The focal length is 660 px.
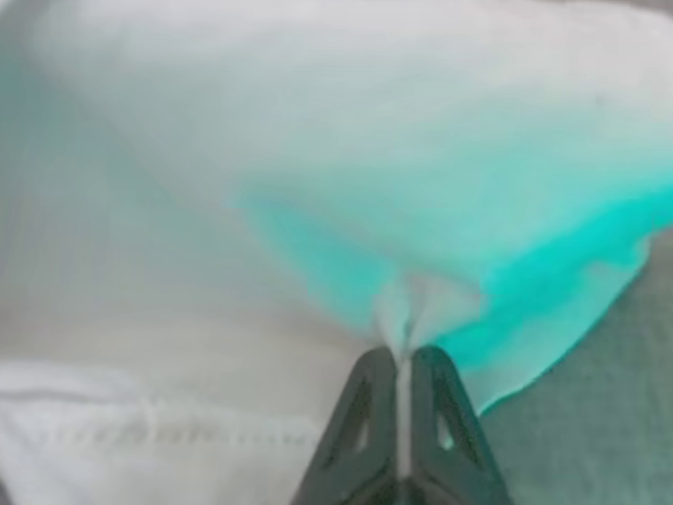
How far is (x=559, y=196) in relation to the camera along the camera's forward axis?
8.4 cm

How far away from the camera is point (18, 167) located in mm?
98

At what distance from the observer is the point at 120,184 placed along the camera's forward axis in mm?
98

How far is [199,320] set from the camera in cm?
10.2

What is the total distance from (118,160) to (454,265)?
0.05 m

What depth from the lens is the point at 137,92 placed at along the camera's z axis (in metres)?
0.09

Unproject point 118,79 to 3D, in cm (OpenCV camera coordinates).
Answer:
(-2.8, -2.2, 9.1)

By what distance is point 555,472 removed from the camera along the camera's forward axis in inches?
3.38

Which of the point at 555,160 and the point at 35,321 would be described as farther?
the point at 35,321

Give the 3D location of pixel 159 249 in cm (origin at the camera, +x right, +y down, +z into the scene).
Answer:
(-2.6, 0.0, 10.1)

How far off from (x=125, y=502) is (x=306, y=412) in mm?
27

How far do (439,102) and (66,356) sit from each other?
66 millimetres

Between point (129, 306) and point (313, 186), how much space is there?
0.04m

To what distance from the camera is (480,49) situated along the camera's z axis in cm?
8.6

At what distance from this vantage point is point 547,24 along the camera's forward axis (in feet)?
0.29

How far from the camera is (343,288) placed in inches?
3.78

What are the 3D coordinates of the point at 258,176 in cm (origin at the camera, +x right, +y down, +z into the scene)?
(-1.0, -1.0, 9.0)

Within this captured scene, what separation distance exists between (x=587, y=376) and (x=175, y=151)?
0.219 ft

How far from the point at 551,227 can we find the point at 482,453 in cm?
3.1
